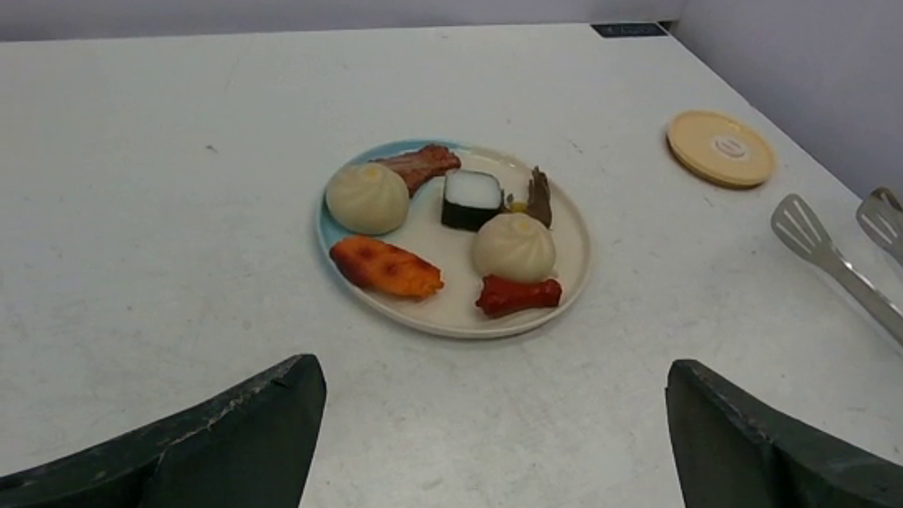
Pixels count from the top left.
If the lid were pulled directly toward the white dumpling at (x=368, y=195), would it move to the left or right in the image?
left
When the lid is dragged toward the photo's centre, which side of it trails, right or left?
right
